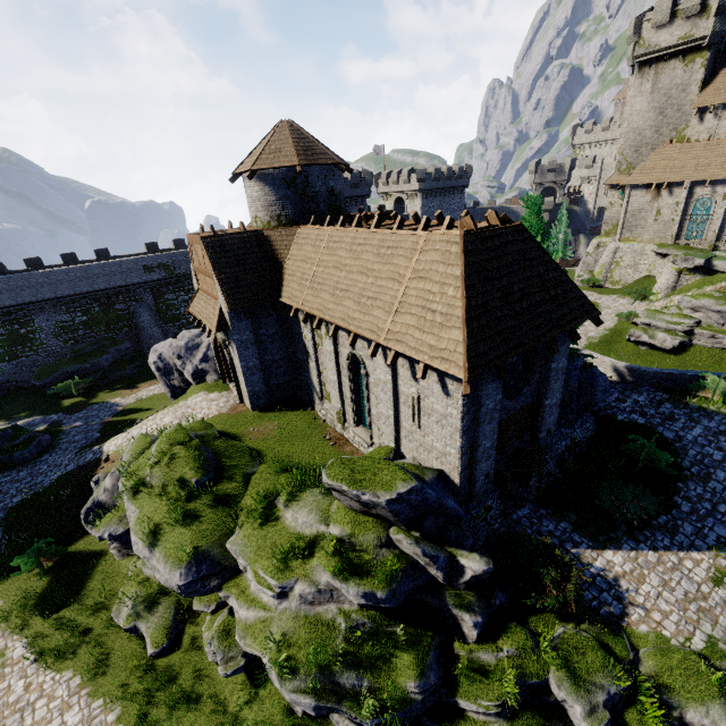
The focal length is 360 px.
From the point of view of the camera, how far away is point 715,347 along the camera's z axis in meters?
24.6

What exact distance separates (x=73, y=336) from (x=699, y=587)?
49474mm

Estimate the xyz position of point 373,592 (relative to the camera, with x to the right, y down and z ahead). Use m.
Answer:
(0.29, 6.16, 9.73)

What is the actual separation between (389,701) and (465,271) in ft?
37.6

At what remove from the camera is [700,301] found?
25.2 m

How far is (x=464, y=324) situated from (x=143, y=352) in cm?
3952

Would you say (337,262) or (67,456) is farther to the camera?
(67,456)

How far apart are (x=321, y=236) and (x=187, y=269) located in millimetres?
31099

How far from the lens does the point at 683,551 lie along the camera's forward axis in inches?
508

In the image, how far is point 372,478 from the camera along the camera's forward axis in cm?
1038

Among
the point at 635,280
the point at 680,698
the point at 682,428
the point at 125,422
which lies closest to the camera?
the point at 680,698

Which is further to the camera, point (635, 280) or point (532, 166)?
point (532, 166)

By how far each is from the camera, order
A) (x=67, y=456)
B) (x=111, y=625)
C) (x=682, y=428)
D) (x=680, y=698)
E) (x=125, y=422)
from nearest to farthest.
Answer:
(x=680, y=698)
(x=111, y=625)
(x=682, y=428)
(x=67, y=456)
(x=125, y=422)

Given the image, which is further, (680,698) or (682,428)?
(682,428)

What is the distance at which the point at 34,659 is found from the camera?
1328 centimetres

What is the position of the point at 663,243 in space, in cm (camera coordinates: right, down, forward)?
(2983, -1190, 3609)

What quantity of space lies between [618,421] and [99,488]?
25.3m

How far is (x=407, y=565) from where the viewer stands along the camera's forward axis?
409 inches

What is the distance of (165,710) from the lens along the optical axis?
11.6 metres

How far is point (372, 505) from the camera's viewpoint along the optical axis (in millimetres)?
10250

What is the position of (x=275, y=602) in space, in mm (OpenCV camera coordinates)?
(-2600, 7095, 10734)

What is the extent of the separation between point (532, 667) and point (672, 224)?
4224cm

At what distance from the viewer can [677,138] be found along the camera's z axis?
35.4 m
